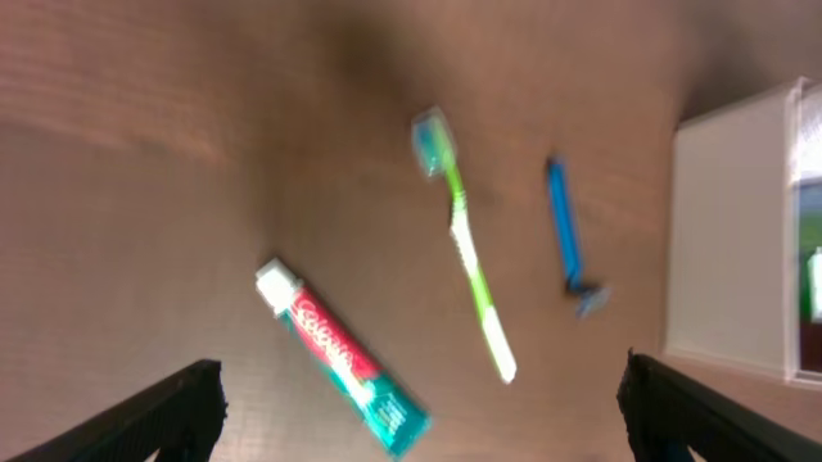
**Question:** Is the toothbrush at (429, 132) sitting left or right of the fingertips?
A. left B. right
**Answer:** B.

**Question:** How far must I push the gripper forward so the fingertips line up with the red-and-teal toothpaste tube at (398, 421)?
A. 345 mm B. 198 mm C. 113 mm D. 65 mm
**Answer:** C.

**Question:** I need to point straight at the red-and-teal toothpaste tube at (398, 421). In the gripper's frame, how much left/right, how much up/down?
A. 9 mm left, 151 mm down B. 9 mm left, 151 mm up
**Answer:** A.

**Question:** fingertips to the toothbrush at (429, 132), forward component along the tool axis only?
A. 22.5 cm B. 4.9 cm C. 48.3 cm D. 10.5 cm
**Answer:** A.

